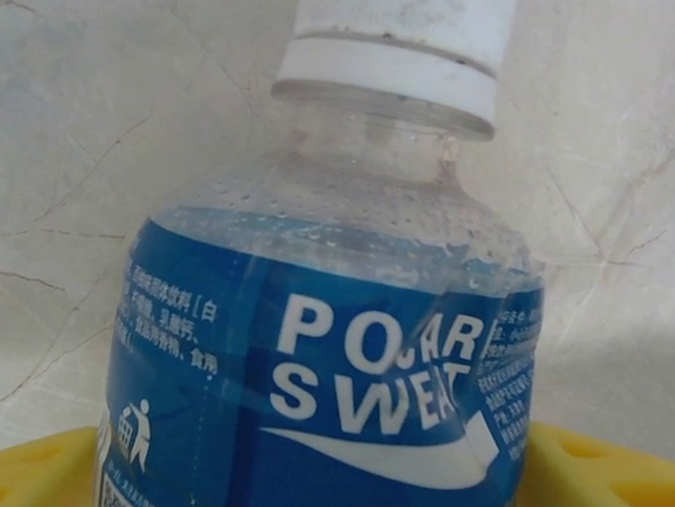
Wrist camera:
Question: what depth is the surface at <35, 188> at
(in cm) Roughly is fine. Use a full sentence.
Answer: The distance from the camera to the surface at <35, 188> is 10 centimeters.

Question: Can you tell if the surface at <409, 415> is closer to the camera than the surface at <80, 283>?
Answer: Yes

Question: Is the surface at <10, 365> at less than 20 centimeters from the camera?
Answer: Yes

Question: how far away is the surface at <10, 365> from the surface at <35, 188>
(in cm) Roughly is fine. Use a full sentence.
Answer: Taking depth into account, the surface at <35, 188> and the surface at <10, 365> are 4 centimeters apart.

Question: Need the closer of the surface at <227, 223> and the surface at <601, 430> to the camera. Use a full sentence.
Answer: Between the surface at <227, 223> and the surface at <601, 430>, the lens is nearest to the surface at <227, 223>.

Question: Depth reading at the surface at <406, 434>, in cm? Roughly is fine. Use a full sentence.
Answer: The surface at <406, 434> has a depth from the camera of 6 centimeters.

